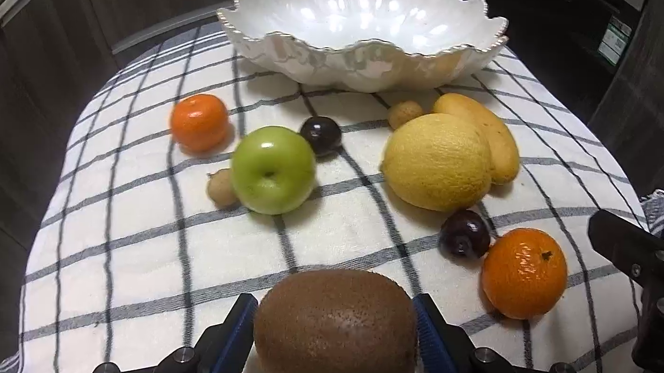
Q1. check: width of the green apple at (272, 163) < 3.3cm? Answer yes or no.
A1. No.

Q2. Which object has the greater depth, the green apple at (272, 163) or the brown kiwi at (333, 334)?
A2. green apple

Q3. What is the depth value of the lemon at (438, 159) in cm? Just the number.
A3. 13.1

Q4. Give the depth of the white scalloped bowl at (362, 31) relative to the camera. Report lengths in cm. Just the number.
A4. 29.7

